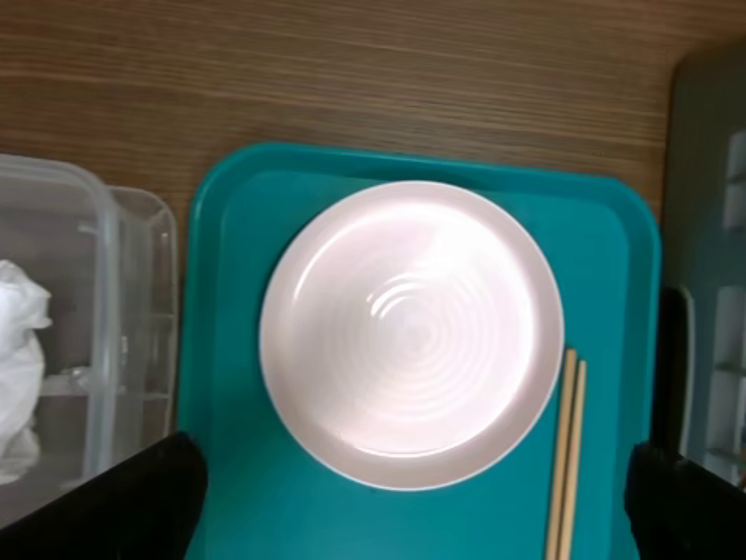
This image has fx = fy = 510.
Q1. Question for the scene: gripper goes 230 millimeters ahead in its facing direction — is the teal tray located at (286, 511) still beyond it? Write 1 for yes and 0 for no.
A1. 0

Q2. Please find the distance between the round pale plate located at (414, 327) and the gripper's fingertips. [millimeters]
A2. 223

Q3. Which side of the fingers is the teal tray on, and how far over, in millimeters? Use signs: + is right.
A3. -80

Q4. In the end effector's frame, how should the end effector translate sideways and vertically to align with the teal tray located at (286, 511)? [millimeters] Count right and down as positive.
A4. [-80, 190]

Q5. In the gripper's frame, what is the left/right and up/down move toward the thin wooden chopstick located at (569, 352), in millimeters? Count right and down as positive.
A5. [103, 121]

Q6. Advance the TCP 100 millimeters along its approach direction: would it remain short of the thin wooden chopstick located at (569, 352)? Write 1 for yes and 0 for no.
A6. 1

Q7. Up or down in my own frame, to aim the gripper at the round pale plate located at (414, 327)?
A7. down

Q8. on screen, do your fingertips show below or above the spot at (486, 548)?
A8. above

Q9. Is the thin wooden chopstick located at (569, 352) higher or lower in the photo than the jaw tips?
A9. higher

